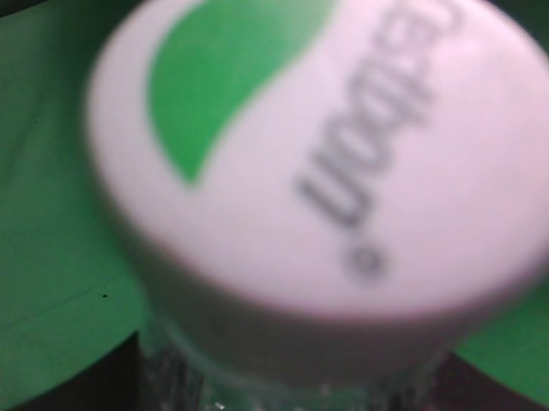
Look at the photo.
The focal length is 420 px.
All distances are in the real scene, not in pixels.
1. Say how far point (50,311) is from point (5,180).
160 millimetres
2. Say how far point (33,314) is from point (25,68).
304 millimetres
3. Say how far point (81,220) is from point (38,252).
48 millimetres
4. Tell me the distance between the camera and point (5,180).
452 millimetres
